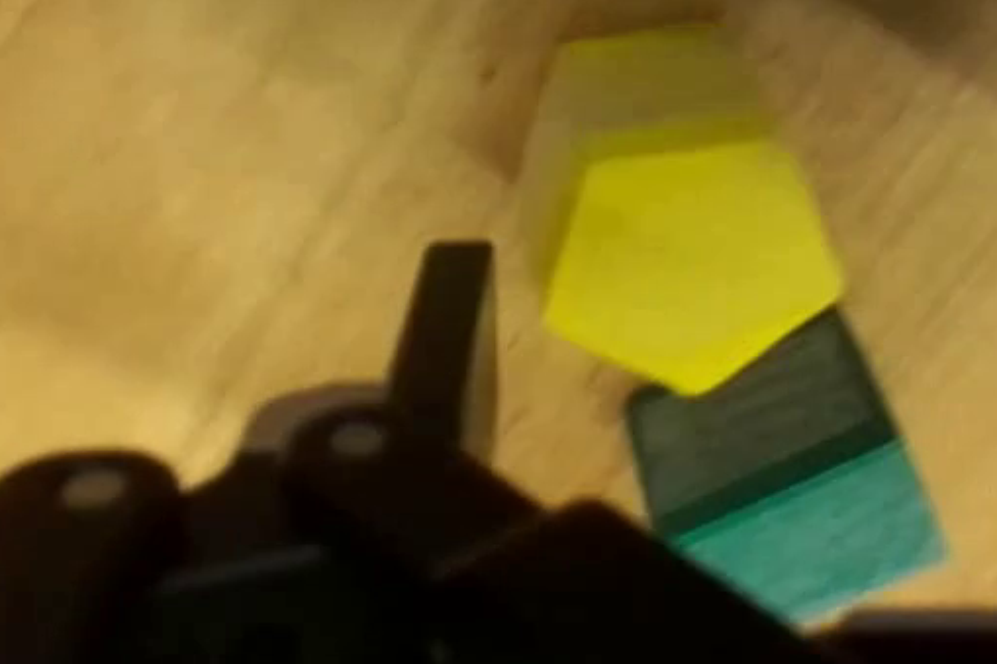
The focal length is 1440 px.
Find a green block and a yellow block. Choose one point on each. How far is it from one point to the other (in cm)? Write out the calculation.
Green block: pixel (784, 494), depth ≈ 21.0 cm
Yellow block: pixel (688, 269), depth ≈ 18.4 cm
Difference in the image plane ≈ 3.8 cm
Depth difference = 21.0 - 18.4 = 2.6 cm
Total distance = √(difference in the image plane² + depth difference²) = √(3.8² + 2.6²) = 4.6 cm
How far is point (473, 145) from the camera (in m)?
0.217
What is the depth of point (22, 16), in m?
0.197
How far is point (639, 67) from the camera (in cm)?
19.9
